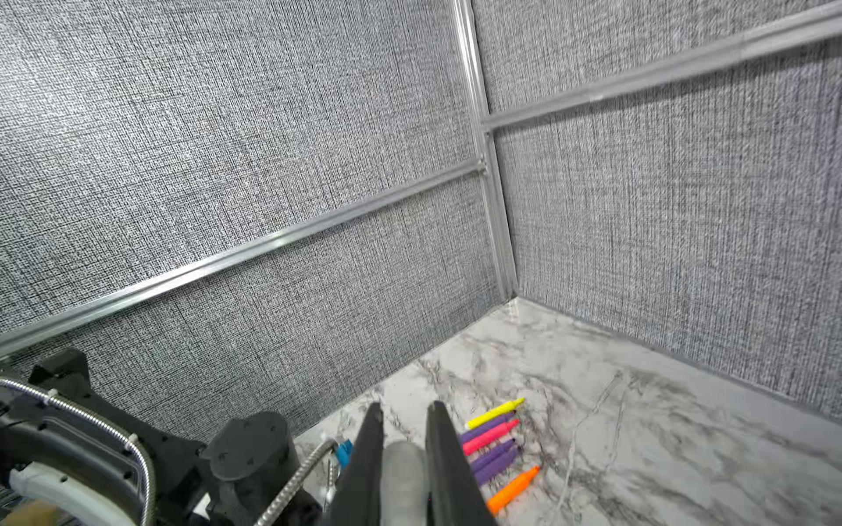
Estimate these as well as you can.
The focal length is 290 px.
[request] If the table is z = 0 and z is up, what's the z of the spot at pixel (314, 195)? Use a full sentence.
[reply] Measured up from the table, the spot at pixel (314, 195) is at 43.1 centimetres.
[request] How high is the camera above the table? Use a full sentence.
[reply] The camera is 46.5 centimetres above the table.
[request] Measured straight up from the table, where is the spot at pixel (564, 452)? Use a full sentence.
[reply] Relative to the table, the height of the spot at pixel (564, 452) is 0.0 centimetres.
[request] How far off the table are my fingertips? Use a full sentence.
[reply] To bring its tips level with the table, the hand must descend 38.8 centimetres.
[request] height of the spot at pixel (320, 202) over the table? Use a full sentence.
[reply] Relative to the table, the height of the spot at pixel (320, 202) is 41.4 centimetres.
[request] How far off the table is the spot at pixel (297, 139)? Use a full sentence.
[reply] The spot at pixel (297, 139) is 54.1 centimetres above the table.
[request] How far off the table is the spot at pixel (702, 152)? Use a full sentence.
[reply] The spot at pixel (702, 152) is 33.3 centimetres above the table.
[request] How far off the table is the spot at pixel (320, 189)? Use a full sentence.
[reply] Relative to the table, the height of the spot at pixel (320, 189) is 43.9 centimetres.
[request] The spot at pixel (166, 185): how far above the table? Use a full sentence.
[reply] Relative to the table, the height of the spot at pixel (166, 185) is 52.4 centimetres.
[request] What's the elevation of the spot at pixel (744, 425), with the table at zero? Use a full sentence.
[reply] The spot at pixel (744, 425) is 0.0 centimetres above the table.
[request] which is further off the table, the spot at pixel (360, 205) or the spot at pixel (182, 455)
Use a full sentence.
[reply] Of the spot at pixel (360, 205) and the spot at pixel (182, 455), the spot at pixel (360, 205) is higher.
